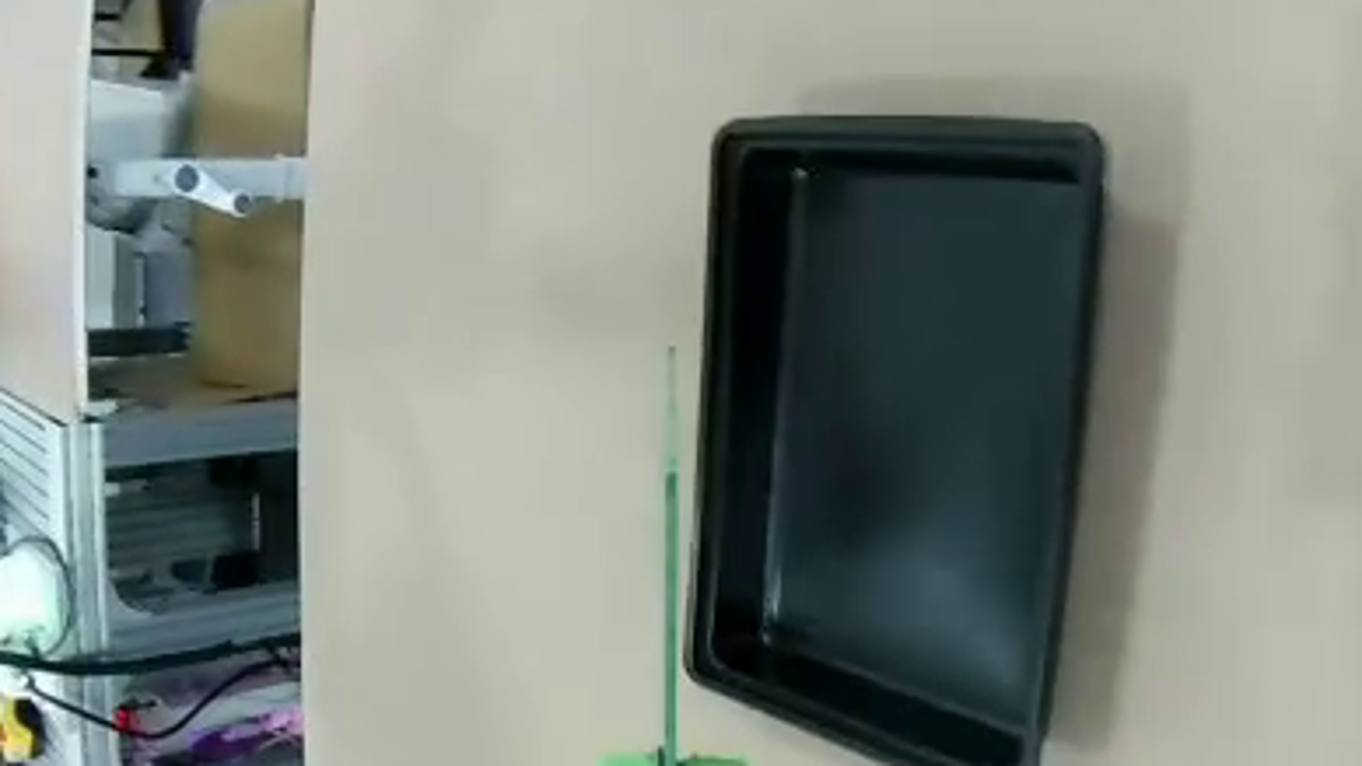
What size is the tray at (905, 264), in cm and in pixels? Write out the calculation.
Physical size: about 18.9 cm
Edges: (877, 753), (910, 121)
Size in the image = sqrt((910 - 877)^2 + (753 - 121)^2) = 633 px
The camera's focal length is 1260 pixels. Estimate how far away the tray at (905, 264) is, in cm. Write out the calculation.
Depth = focal length * physical size / size in the image = 1260 * 18.9 / 633 = 37.6 cm
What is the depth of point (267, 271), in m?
1.72
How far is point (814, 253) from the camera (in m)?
0.41
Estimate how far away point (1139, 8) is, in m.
0.31
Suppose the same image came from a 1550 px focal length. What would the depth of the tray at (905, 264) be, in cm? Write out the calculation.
Depth = focal length * physical size / size in the image = 1550 * 18.9 / 633 = 46.3 cm
